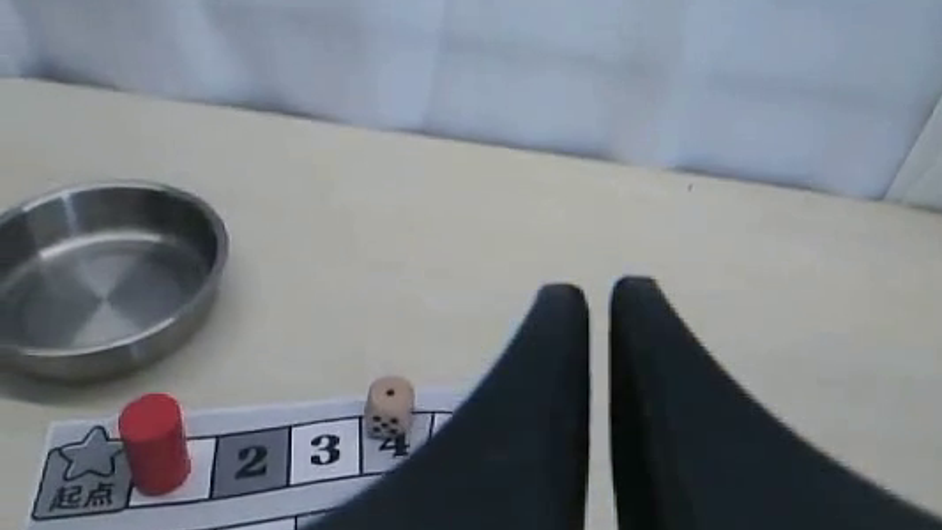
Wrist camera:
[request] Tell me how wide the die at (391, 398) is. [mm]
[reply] I'd estimate 30mm.
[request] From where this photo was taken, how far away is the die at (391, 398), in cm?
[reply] Maybe 59.1cm.
